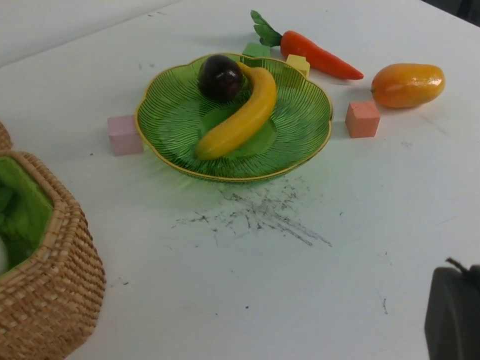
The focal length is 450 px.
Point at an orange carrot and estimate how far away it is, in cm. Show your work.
Location: (295, 44)
Opposite edges: (254, 25), (358, 79)
Apparent size = √((358 - 254)² + (79 - 25)²) = 117 px
Physical size ≈ 19.0 cm
Depth = focal length × physical size / apparent size = 450 × 19.0 / 117 = 73.1 cm
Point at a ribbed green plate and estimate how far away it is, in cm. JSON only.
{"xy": [177, 114], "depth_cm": 60.9}
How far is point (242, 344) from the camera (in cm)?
42.0
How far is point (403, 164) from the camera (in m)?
0.595
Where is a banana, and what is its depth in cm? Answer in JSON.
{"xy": [237, 129], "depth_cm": 54.2}
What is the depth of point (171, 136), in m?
0.583
